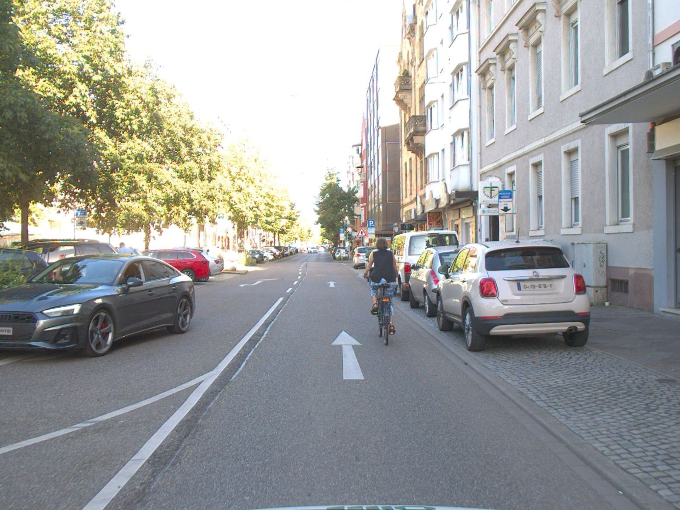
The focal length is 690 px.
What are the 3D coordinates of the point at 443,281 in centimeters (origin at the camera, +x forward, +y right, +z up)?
(1273, 193, -47)

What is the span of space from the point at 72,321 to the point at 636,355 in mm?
7559

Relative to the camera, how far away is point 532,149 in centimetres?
2147

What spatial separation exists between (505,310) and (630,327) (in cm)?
320

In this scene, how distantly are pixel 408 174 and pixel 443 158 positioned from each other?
15.4 meters

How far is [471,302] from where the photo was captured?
10619 millimetres

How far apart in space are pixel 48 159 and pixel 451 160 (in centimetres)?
2167

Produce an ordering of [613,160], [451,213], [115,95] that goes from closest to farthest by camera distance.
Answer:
[613,160], [115,95], [451,213]

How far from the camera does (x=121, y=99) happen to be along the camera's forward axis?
2279 centimetres

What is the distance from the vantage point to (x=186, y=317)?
497 inches

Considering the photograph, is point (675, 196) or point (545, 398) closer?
point (545, 398)

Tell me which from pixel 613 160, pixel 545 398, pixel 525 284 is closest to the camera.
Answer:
pixel 545 398

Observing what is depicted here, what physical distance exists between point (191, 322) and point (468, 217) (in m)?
21.2

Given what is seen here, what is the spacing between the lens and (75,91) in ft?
68.8

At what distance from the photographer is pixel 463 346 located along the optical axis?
35.4 feet

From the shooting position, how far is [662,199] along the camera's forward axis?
13.3 m

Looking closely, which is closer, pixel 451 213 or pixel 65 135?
pixel 65 135

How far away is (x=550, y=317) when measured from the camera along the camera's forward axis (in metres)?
9.64

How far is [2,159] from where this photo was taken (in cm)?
1461

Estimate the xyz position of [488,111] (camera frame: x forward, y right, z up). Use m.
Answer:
(27.43, 5.94, 5.50)

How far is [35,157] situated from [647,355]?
14833 mm

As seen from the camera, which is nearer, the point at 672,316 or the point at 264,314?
the point at 672,316

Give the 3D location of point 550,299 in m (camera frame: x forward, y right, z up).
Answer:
(9.73, 2.99, -0.60)
